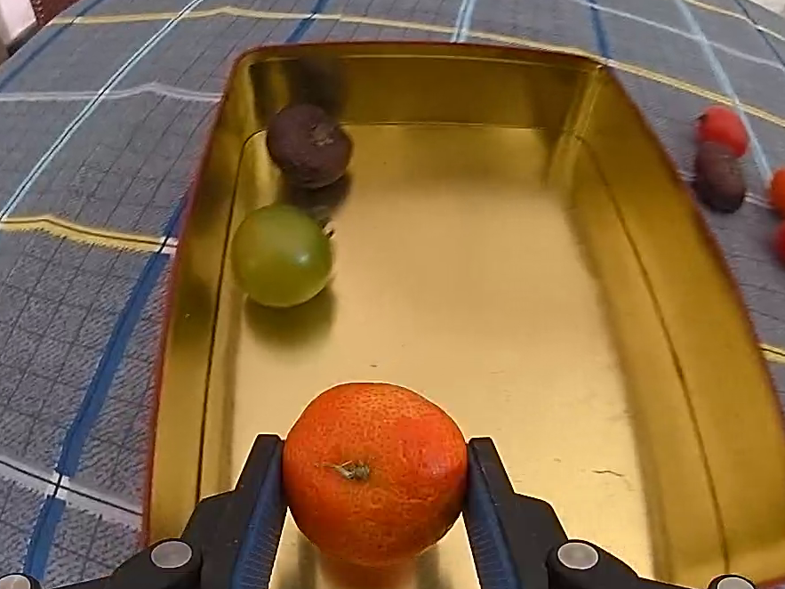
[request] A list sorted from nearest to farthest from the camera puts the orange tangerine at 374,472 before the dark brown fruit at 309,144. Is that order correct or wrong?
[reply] Correct.
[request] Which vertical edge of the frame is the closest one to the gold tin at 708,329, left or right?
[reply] Right.
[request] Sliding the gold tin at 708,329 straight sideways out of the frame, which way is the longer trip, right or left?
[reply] Left.
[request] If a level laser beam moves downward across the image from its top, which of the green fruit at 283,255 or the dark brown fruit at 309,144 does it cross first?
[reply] The dark brown fruit.
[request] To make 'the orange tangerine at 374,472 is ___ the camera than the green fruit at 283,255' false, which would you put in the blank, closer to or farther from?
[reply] Farther from.
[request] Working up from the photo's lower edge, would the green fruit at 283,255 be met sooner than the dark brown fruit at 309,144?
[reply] Yes.
